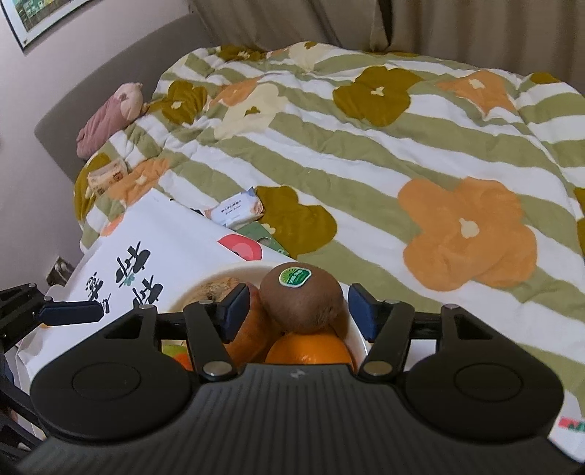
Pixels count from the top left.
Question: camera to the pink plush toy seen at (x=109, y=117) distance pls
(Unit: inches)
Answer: About 34.4 in

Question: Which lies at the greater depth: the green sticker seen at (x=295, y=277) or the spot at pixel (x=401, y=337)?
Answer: The green sticker seen at (x=295, y=277)

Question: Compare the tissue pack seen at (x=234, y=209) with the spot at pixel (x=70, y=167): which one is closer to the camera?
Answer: The tissue pack seen at (x=234, y=209)

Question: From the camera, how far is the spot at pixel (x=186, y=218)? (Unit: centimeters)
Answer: About 35.9 cm

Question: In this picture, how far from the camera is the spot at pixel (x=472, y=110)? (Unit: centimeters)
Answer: About 51.9 cm

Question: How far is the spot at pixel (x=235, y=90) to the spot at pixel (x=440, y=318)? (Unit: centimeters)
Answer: About 107.4 cm

